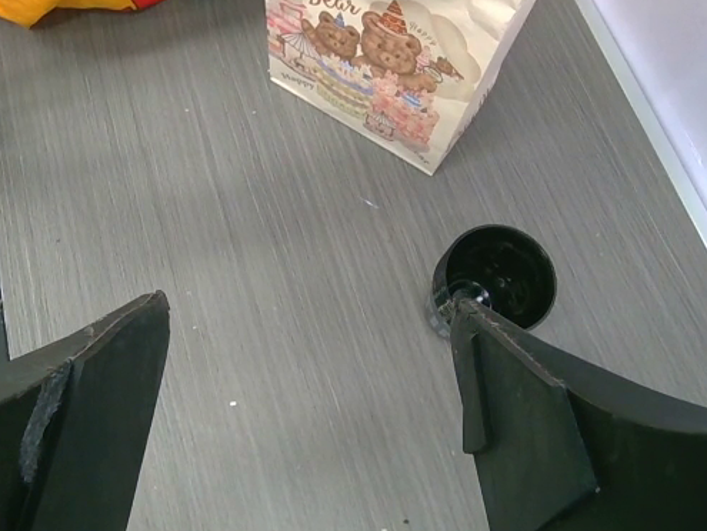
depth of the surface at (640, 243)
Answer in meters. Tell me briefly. From where the picture was taken, the surface at (640, 243) is about 0.60 meters away.
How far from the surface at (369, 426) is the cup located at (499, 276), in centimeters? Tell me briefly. distance from the cup located at (499, 276) to the surface at (369, 426) is roughly 18 centimeters
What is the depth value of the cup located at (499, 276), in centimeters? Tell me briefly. In camera coordinates, the cup located at (499, 276) has a depth of 50 centimeters.
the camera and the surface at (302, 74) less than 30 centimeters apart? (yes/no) no
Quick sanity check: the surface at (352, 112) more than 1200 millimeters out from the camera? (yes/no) no
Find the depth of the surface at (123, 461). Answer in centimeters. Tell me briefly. Measured from the camera, the surface at (123, 461) is 12 centimeters away.
